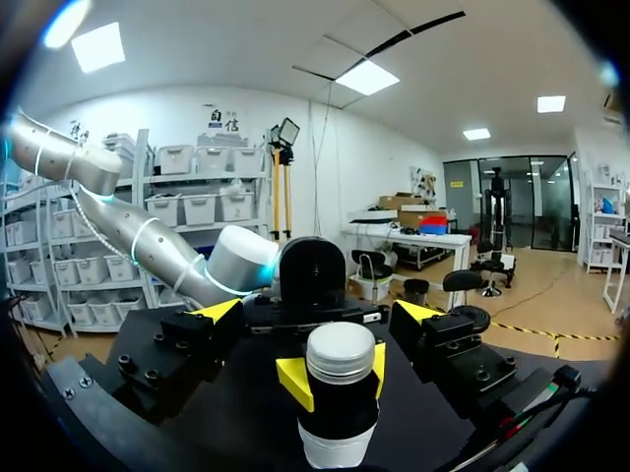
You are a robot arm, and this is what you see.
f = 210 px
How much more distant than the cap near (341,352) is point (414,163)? 3.88 m
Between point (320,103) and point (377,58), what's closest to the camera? point (377,58)
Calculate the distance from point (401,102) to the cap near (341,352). 3.37 m
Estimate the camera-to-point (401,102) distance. 2.51 m
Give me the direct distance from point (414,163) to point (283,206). 3.19 m
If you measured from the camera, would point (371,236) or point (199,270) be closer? point (199,270)
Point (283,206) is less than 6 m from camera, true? yep
